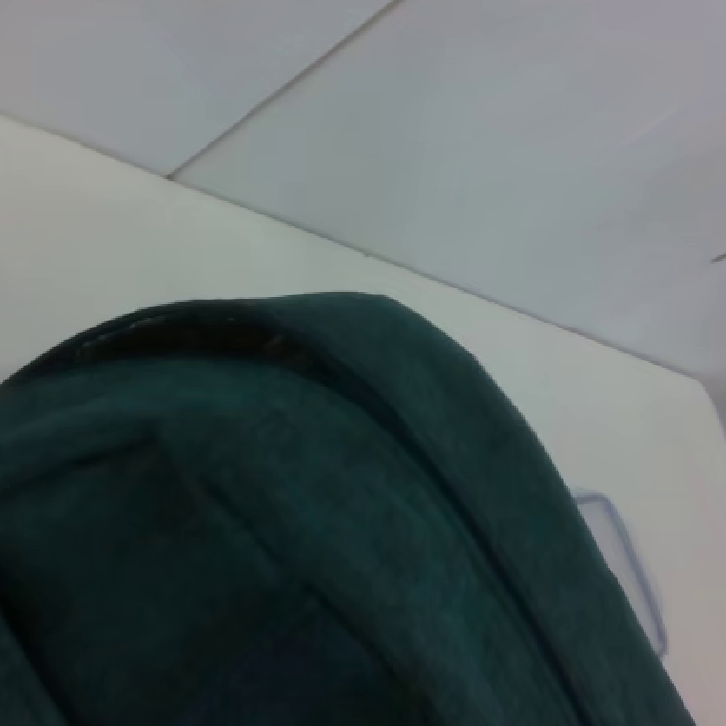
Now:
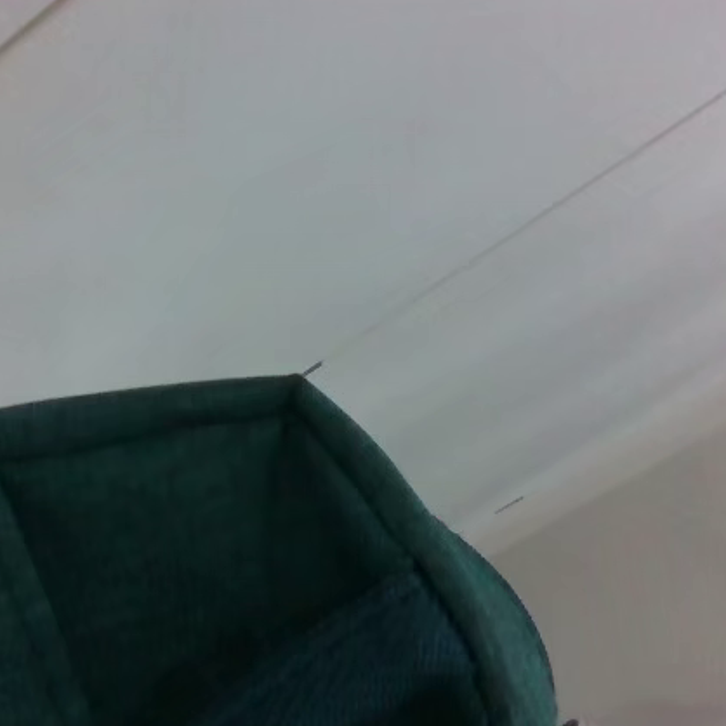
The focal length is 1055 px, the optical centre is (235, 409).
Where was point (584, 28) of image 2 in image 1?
out of view
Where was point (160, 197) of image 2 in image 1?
[639, 56]
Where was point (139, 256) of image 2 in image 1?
[604, 114]
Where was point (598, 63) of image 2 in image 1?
out of view
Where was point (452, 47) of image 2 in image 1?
out of view
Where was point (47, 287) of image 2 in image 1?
[504, 142]
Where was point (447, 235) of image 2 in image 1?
out of view
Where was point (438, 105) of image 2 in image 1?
out of view
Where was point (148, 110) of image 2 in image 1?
out of view
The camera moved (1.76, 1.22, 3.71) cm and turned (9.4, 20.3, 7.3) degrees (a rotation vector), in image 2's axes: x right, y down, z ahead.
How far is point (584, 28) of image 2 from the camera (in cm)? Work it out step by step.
In image 1: out of view, so can't triangulate
Depth ≈ 48.4 cm
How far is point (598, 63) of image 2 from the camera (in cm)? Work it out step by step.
In image 1: out of view, so can't triangulate
Depth ≈ 51.4 cm
